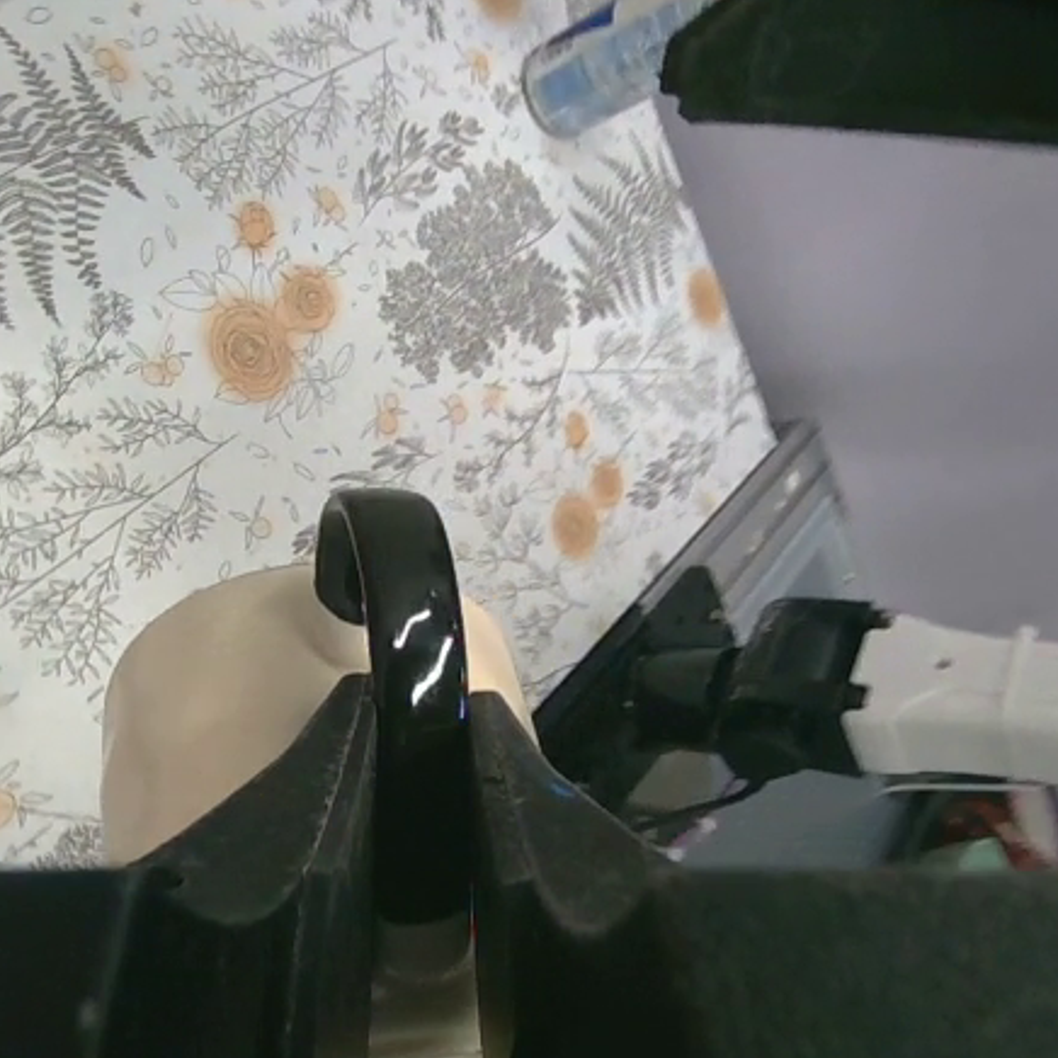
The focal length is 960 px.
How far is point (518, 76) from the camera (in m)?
0.533
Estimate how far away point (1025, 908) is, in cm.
3.3
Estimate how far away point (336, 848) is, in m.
0.083
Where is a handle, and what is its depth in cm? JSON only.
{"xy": [387, 561], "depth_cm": 13.2}
